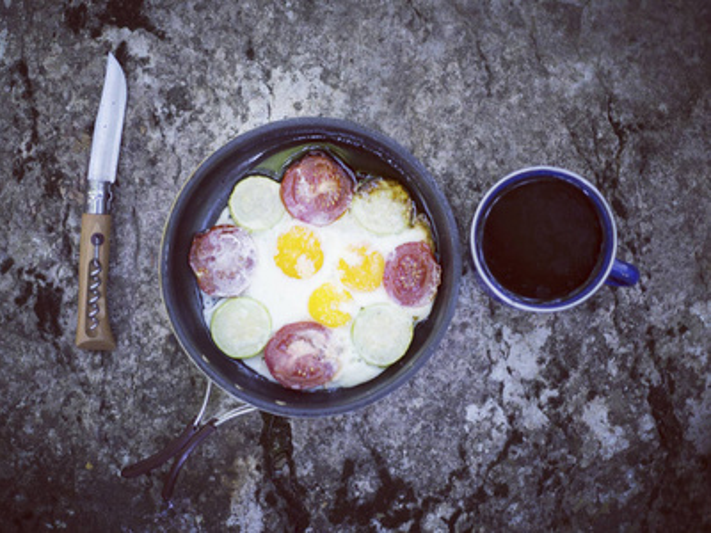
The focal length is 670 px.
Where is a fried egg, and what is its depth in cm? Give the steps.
Pixel: (324, 281)
Endpoints: (207, 297), (431, 302)
Size in the image = sqrt((431 - 207)^2 + (302 - 297)^2) = 224 px
Real size ≈ 14.2 cm
Distance from the camera = focal length * real size / size in the image = 670 * 14.2 / 224 = 42.5 cm
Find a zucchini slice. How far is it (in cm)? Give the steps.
Pixel: (256, 203)
Endpoints: (231, 217), (279, 189)
Size in the image = sqrt((279 - 231)^2 + (217 - 189)^2) = 56 px
Real size ≈ 3.5 cm
Distance from the camera = focal length * real size / size in the image = 670 * 3.5 / 56 = 41.9 cm
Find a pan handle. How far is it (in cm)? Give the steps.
Pixel: (183, 445)
Endpoints: (123, 477), (246, 404)
Size in the image = sqrt((246 - 123)^2 + (477 - 404)^2) = 143 px
Real size ≈ 9.7 cm
Distance from the camera = focal length * real size / size in the image = 670 * 9.7 / 143 = 45.4 cm
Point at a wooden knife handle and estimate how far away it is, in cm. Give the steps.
Pixel: (95, 283)
Endpoints: (93, 349), (95, 215)
Size in the image = sqrt((95 - 93)^2 + (349 - 215)^2) = 134 px
Real size ≈ 9.0 cm
Distance from the camera = focal length * real size / size in the image = 670 * 9.0 / 134 = 45.0 cm
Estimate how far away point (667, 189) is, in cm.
49.1
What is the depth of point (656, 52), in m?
0.494
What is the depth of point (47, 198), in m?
0.489
